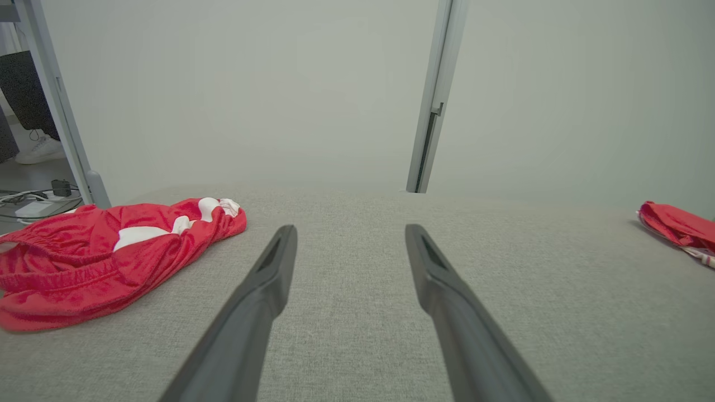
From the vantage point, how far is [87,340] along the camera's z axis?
0.20 meters

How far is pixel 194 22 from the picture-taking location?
0.63 metres

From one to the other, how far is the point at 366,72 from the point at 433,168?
32.1 centimetres

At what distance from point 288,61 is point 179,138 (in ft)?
1.23

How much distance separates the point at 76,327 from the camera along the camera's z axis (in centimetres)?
21.2

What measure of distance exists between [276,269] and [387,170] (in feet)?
2.51

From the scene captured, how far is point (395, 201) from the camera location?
0.47 metres

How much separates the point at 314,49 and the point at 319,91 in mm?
95

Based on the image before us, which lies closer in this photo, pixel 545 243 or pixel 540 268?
pixel 540 268

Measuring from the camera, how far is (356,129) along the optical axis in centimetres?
76.1

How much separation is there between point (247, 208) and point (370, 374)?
0.29 metres

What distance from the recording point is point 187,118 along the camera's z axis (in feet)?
2.40

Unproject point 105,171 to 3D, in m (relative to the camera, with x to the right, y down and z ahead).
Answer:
(-0.744, -0.125, 0.790)

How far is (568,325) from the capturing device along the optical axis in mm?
244

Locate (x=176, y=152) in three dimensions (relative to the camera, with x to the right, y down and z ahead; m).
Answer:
(-0.513, -0.174, 0.773)

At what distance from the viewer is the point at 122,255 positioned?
0.746ft

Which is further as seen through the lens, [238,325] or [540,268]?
[540,268]

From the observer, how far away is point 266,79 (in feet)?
2.27

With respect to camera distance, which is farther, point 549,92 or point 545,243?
point 549,92

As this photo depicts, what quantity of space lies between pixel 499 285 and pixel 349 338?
6.62 inches

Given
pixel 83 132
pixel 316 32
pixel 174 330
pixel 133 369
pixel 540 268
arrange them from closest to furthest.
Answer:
pixel 133 369, pixel 174 330, pixel 540 268, pixel 316 32, pixel 83 132

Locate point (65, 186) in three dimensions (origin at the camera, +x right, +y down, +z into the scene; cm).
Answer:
(-119.6, -11.1, 107.6)

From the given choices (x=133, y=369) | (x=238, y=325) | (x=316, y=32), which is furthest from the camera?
(x=316, y=32)
